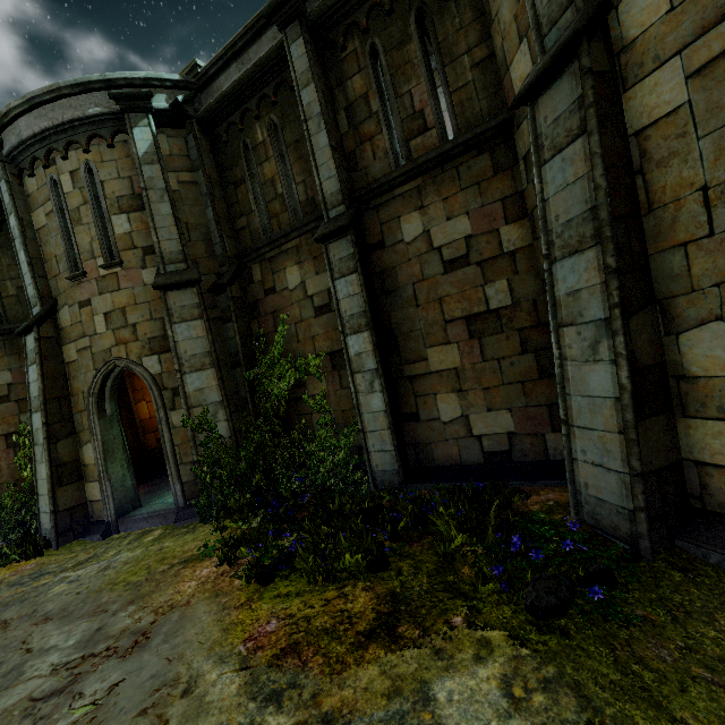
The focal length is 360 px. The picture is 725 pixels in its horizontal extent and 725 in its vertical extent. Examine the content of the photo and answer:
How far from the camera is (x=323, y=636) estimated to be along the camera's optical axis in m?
3.57

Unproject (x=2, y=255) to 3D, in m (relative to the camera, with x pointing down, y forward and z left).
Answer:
(-3.11, 10.52, 10.43)

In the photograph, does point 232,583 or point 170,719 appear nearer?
point 170,719

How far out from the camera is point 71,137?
8641 mm

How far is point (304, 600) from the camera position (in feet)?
13.7

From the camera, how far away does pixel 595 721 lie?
233 centimetres

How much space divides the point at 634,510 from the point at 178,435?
28.3 ft

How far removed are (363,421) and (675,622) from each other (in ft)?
16.3

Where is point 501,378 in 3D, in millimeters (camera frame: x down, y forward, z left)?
(281, 6199, -2373)

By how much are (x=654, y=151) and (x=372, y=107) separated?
5250 mm

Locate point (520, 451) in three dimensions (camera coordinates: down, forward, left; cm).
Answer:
(149, 609, -265)

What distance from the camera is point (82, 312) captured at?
8.91 metres

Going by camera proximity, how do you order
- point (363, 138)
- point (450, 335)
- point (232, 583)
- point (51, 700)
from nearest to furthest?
point (51, 700) → point (232, 583) → point (450, 335) → point (363, 138)

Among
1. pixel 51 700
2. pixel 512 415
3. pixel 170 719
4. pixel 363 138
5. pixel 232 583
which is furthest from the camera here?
pixel 363 138

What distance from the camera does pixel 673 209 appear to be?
3635mm

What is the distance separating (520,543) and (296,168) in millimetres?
8299

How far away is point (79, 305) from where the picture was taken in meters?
8.92

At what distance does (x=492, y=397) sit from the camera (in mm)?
6289

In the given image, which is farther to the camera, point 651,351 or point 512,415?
point 512,415

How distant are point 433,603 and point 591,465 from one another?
2.35m

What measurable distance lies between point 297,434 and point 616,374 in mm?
6417

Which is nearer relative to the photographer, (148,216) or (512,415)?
(512,415)

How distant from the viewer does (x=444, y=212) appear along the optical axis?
21.6 ft
